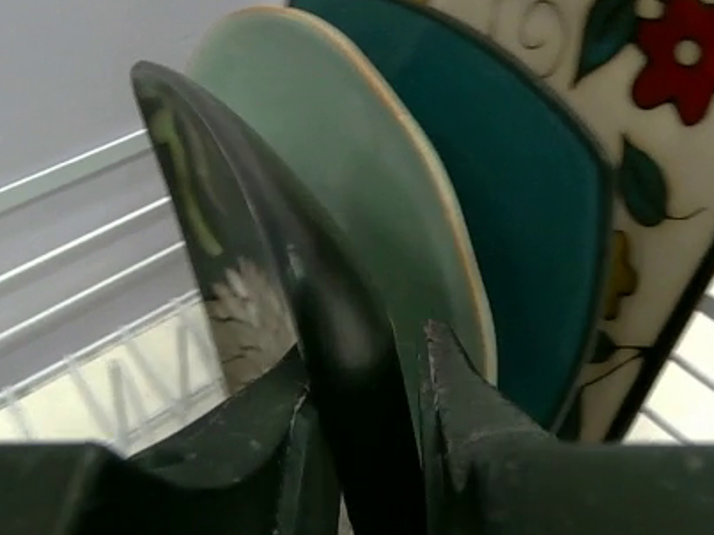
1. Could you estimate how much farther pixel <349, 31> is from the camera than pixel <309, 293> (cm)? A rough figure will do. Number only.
13
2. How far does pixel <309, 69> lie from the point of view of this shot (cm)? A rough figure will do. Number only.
21
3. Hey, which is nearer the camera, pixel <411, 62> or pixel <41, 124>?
pixel <411, 62>
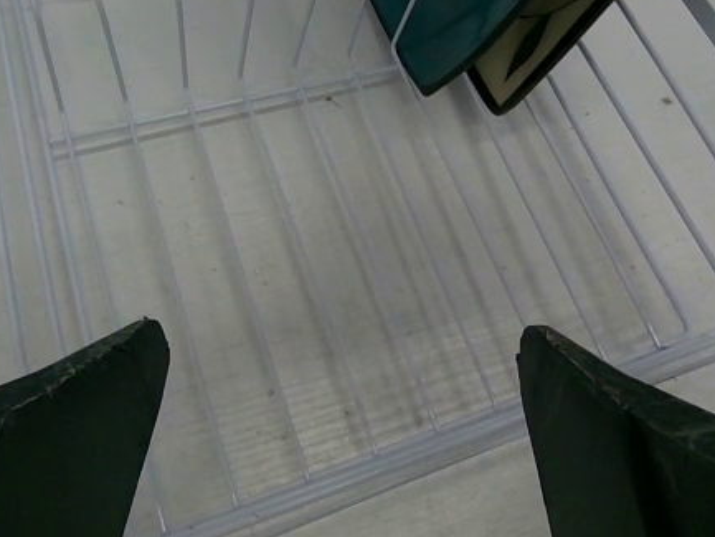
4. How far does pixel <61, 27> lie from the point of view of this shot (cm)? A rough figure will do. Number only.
36
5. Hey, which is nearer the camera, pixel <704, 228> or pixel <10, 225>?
pixel <10, 225>
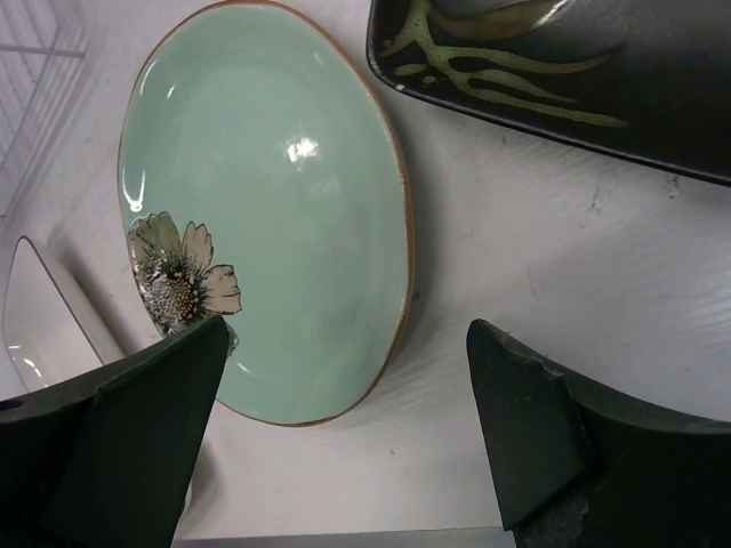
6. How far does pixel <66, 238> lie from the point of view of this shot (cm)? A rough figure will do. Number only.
37
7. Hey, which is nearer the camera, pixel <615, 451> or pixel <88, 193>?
pixel <615, 451>
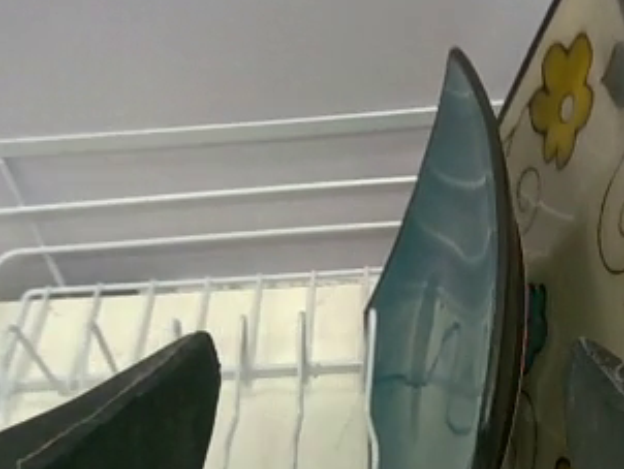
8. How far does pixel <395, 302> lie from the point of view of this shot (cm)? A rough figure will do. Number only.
32
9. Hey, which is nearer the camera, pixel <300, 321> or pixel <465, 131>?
pixel <465, 131>
